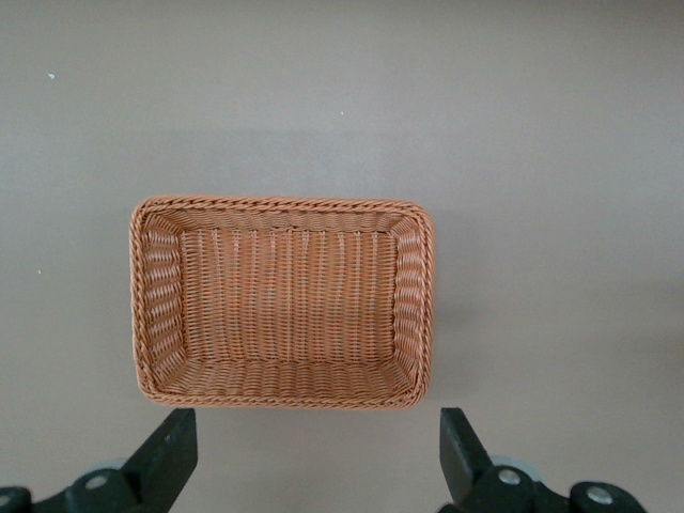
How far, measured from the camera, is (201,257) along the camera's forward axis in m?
0.519

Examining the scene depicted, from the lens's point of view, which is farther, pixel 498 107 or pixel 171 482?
pixel 498 107

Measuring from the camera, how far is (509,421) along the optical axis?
550 millimetres

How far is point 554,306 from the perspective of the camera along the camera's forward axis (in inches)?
21.14

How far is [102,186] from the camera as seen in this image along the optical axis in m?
0.514

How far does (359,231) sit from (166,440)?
413mm

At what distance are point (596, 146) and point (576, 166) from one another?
35 mm

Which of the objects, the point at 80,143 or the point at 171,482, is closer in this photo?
the point at 171,482

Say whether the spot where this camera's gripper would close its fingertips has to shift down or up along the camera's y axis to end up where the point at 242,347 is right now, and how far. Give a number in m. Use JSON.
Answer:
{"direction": "down", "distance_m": 0.049}

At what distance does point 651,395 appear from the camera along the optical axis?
55.0 cm

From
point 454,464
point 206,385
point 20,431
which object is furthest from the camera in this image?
point 20,431

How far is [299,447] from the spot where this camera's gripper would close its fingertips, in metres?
0.430

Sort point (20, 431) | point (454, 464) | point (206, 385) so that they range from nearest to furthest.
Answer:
point (454, 464) < point (206, 385) < point (20, 431)

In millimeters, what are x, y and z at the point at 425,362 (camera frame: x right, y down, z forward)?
(91, 115, 470)

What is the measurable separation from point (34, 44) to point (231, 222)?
32.0 cm

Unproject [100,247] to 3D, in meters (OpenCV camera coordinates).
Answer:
(-0.310, -0.017, 0.521)

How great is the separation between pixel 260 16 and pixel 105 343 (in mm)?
455

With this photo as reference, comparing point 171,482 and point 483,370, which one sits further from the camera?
point 483,370

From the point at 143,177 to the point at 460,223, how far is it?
40.1 centimetres

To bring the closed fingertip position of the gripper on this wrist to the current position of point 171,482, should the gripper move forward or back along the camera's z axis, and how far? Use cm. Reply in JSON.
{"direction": "back", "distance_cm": 3.5}

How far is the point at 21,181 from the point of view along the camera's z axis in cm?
51.2

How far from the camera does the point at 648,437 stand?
1.822 ft

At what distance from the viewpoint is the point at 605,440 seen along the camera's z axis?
55.5cm

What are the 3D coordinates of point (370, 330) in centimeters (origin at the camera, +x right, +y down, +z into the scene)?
(3.2, 8.9, 53.3)

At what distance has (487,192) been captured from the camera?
522 millimetres

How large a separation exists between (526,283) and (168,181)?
47.3 cm

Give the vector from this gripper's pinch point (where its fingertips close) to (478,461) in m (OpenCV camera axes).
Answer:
(0.047, -0.007, -0.050)
